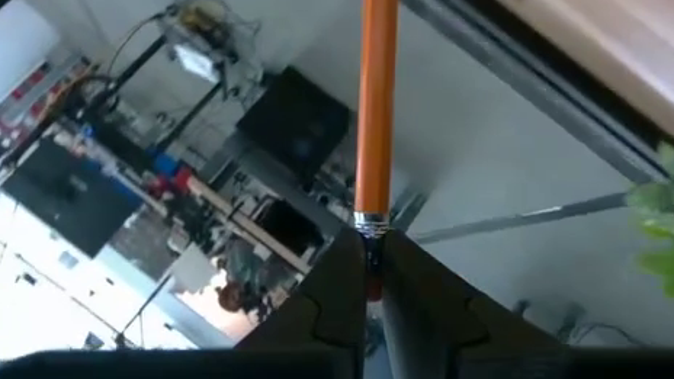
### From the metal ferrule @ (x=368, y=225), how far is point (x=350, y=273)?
0.8 inches

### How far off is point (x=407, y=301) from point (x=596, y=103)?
15.0 inches

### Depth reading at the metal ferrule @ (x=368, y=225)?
3.9 inches

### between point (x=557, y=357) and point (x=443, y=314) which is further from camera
point (x=443, y=314)

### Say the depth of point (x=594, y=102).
15.2 inches

